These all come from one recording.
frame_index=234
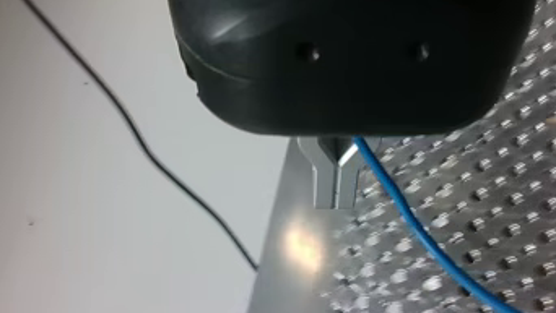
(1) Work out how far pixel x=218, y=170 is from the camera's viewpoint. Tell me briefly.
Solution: Estimated at 0.388 m.
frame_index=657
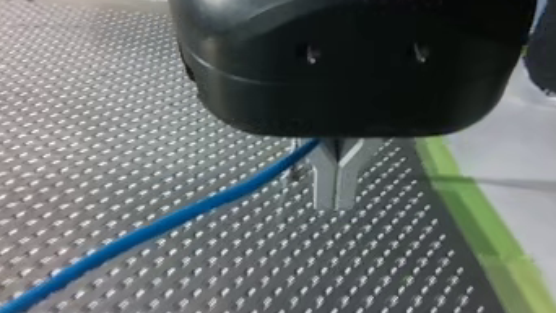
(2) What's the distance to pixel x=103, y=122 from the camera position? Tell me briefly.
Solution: It's roughly 0.526 m from the lens.
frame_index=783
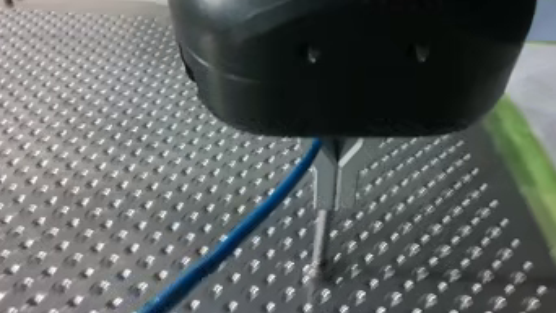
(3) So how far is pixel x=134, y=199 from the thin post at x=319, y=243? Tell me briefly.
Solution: Approximately 0.132 m.
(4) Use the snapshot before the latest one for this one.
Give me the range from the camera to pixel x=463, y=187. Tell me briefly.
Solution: About 0.516 m from the camera.
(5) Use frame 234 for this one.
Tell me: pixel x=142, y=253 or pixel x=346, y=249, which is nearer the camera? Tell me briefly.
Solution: It's pixel x=346, y=249.
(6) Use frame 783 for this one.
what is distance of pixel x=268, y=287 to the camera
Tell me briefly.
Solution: Around 0.275 m.
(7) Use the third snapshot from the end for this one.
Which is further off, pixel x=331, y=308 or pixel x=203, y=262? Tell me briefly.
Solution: Farther: pixel x=203, y=262
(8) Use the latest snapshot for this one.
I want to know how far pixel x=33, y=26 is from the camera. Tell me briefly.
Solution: 0.559 m or so.
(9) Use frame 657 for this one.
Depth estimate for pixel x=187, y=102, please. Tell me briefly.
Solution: I'd say 0.583 m.
